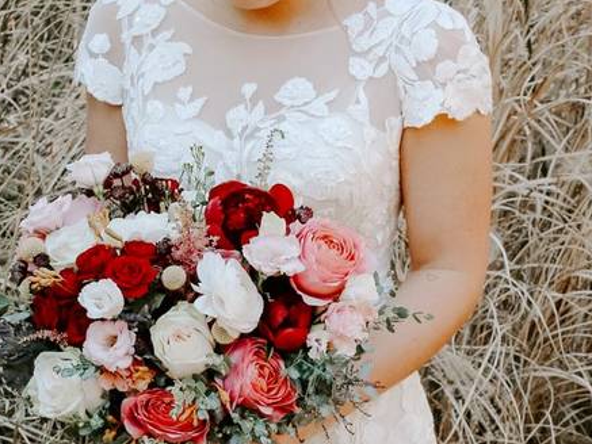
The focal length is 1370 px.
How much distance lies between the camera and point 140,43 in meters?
2.17

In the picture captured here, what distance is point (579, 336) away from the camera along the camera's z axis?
3.15 m

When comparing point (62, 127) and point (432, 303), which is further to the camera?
point (62, 127)

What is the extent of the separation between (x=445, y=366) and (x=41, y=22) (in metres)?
1.56

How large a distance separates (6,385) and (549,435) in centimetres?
168

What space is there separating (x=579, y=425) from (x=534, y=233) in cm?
50

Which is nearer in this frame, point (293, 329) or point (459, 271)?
point (293, 329)

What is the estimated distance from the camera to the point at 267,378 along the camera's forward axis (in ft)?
5.45

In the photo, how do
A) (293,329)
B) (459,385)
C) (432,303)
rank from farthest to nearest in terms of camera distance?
(459,385)
(432,303)
(293,329)

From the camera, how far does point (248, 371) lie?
5.41ft

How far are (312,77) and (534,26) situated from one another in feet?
4.65

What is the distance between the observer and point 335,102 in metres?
2.02

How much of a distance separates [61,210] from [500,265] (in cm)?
164

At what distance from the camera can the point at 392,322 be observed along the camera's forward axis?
1805mm

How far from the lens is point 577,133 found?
335cm

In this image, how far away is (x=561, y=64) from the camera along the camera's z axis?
328 centimetres

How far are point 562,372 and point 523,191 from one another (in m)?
0.44

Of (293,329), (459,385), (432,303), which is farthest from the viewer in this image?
(459,385)

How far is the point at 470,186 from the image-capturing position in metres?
2.01

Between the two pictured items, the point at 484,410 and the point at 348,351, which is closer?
the point at 348,351

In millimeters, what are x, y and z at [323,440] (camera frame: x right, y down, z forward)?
(42, 336, 2108)

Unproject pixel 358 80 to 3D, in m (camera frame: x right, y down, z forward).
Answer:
(0.09, -0.21, 2.02)

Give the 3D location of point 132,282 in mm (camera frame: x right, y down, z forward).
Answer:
(-194, 71, 1630)
